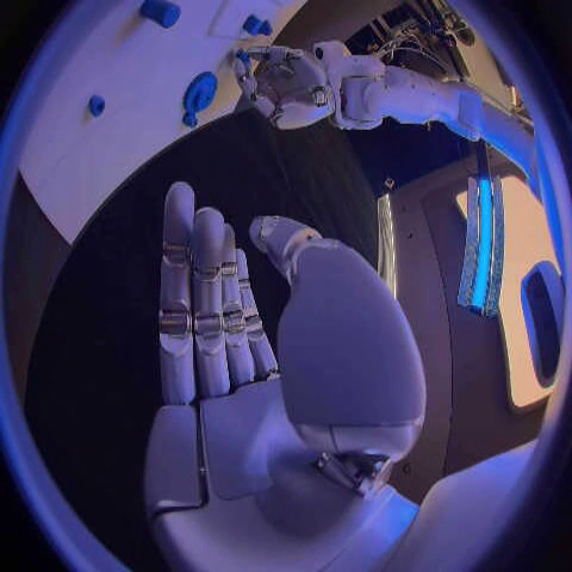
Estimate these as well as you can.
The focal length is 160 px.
What's the 3D distance pixel (188, 138) to pixel (160, 169)?
~0.086 m
Depth to pixel (160, 169), please.
~0.200 m
From the camera, how far is pixel (397, 175)?
~2.067 m
Please give distance of pixel (397, 175) from pixel (147, 187).
~3.170 m
Is it pixel (188, 138) or pixel (147, 187) that's closer to the camera?
Pixel (147, 187)
What's the distance from my viewpoint to pixel (182, 129)?
~0.198 m
